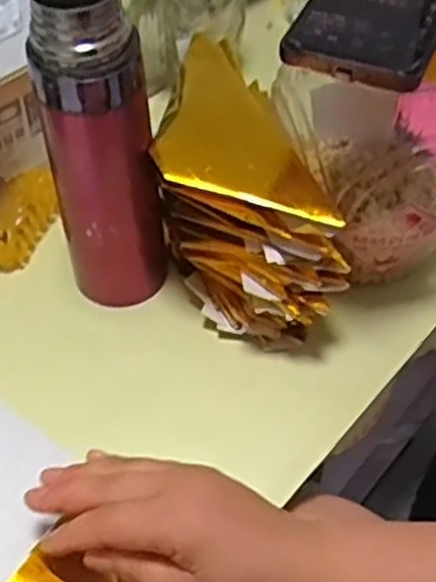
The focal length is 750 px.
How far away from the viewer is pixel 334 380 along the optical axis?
0.51 meters

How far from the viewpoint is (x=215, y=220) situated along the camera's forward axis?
0.49m

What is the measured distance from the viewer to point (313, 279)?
0.47 metres

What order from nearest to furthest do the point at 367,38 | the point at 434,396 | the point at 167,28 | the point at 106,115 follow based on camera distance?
the point at 367,38 → the point at 106,115 → the point at 167,28 → the point at 434,396

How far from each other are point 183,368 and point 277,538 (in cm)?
18.1

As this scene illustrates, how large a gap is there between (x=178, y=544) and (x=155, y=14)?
0.48 m

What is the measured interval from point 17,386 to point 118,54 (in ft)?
0.77

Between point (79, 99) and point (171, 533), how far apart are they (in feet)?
0.79

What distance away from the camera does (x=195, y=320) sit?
529 mm

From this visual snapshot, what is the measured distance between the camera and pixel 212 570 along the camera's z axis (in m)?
0.35

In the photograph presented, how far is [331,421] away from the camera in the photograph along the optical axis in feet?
1.64

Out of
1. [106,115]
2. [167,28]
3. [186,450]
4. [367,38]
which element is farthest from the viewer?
[167,28]

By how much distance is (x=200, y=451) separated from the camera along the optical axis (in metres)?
0.51

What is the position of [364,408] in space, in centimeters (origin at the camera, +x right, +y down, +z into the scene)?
(10.1, 8.1, 51.2)

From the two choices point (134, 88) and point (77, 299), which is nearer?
point (134, 88)

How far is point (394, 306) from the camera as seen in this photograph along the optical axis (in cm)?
55.4

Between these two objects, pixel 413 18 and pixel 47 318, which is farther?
pixel 47 318

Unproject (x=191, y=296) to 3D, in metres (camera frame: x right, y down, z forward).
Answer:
(-0.019, 0.004, 0.534)

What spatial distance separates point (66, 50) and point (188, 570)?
276 mm

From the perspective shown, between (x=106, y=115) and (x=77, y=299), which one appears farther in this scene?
(x=77, y=299)

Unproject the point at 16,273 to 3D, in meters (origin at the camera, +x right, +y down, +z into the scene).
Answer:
(-0.151, -0.012, 0.568)

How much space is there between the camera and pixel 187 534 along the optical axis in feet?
1.16

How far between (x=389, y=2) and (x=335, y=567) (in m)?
0.30
